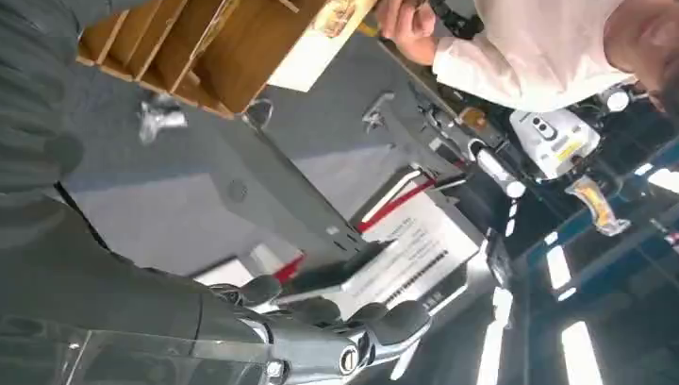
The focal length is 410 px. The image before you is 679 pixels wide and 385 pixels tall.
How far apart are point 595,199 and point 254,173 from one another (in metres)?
1.533

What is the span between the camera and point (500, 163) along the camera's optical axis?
2062 mm

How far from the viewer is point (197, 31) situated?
0.946 ft

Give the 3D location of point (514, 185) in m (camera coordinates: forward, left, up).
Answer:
(2.066, -0.878, 0.034)

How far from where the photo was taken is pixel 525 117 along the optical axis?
196.4 centimetres

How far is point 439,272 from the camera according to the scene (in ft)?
24.182

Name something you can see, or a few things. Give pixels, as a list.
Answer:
- rack [216, 42]

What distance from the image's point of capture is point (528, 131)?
1.961m

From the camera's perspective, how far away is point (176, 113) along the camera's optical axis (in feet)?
5.357

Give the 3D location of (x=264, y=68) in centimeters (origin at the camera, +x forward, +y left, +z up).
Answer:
(33.0, 6.1, 9.9)

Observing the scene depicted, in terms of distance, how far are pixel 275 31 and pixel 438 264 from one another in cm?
740.7

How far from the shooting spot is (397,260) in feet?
25.110

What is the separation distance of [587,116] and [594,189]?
35.9cm

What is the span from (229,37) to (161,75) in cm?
7.1

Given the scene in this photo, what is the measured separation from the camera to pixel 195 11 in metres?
0.287
